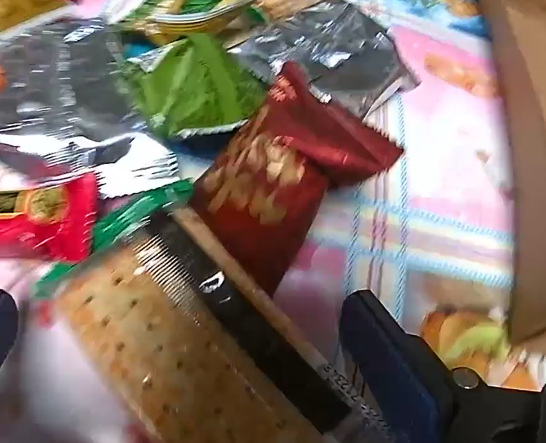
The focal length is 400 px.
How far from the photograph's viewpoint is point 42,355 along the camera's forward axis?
13.6 cm

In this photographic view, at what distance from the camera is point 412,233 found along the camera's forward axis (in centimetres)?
19.1

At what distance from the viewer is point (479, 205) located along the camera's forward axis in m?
0.206

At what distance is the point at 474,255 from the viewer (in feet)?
0.630

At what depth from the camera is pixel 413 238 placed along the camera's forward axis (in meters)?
0.189

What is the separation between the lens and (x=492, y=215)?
0.204m

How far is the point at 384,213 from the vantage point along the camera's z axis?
0.633 feet

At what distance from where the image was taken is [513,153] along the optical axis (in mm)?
226

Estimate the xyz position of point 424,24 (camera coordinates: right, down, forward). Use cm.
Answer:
(13.1, -15.0, 27.4)

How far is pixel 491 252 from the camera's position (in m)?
0.194

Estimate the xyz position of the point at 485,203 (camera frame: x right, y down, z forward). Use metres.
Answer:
(0.125, -0.007, 0.207)
